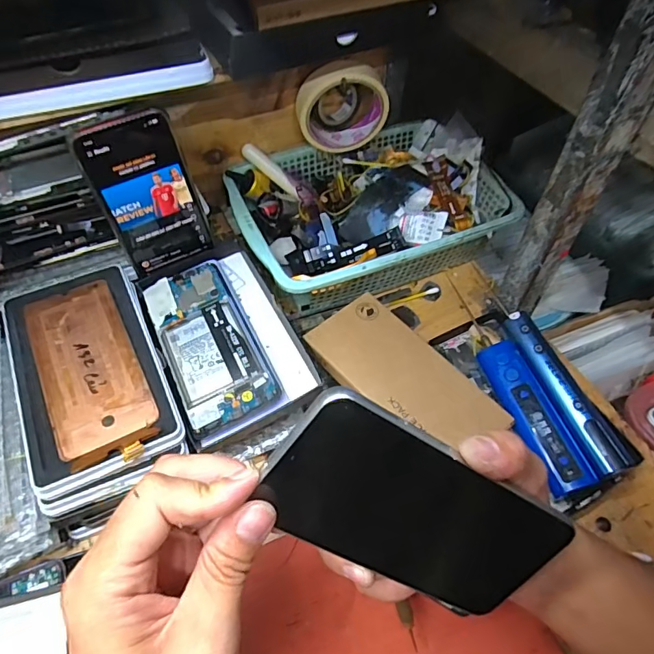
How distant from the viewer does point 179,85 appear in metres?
0.352

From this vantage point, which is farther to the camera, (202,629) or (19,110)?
(19,110)

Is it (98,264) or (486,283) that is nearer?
(98,264)

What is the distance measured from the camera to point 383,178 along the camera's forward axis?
503 mm

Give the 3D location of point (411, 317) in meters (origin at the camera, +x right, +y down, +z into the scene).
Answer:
(0.087, -0.010, 0.491)

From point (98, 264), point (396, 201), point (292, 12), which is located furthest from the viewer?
point (396, 201)

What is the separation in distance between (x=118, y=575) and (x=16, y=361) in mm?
252

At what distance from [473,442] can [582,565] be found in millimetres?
131

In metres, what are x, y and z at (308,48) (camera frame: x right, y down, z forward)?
(-0.018, -0.264, 0.454)

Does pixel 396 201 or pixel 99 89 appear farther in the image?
pixel 396 201

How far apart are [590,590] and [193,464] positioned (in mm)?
236

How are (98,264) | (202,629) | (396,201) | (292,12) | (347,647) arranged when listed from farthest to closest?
(396,201), (98,264), (292,12), (347,647), (202,629)

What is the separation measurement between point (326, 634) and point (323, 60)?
0.487 meters

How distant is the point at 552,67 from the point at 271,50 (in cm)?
24.4

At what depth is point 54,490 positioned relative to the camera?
0.316m

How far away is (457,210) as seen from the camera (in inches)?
19.92

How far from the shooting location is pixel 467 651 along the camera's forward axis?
0.319 meters

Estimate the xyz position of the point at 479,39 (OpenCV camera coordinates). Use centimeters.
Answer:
(13.2, -24.8, 41.4)

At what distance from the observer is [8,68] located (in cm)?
30.6

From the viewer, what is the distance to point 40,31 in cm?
32.0

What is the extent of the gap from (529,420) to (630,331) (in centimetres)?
30.1

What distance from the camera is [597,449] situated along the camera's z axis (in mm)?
367

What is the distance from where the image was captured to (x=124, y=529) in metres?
0.185
